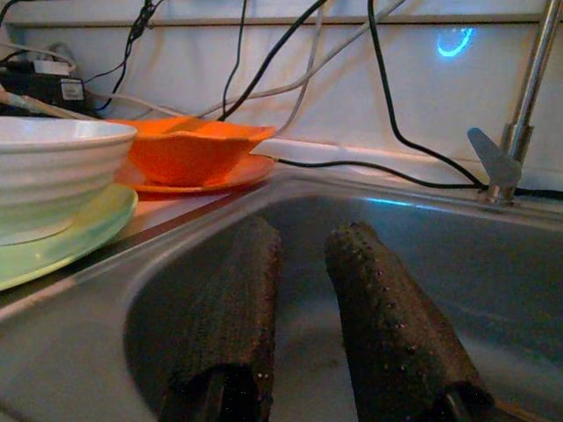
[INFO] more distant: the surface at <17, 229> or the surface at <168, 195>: The surface at <168, 195>.
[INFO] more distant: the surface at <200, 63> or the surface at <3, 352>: The surface at <200, 63>.
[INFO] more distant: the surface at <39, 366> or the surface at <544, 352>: The surface at <544, 352>.
